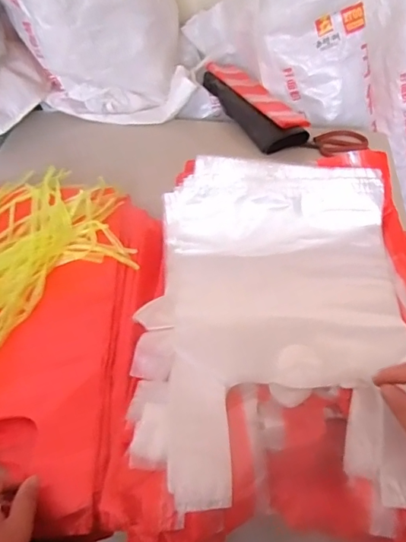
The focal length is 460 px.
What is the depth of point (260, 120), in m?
0.98
